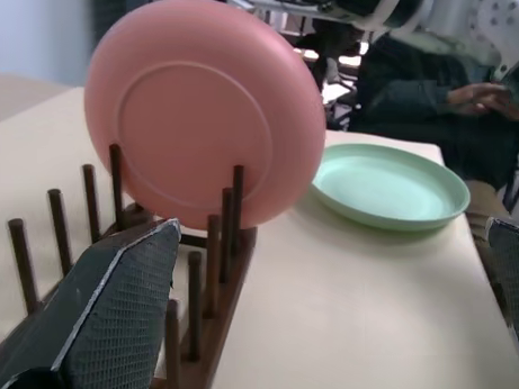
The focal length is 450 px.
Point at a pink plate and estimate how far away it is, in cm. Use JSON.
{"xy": [200, 92], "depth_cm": 28.9}
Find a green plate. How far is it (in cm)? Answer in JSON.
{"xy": [381, 187], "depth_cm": 54.9}
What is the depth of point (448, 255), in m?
0.434
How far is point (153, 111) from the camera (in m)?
0.302
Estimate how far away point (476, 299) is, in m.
0.383
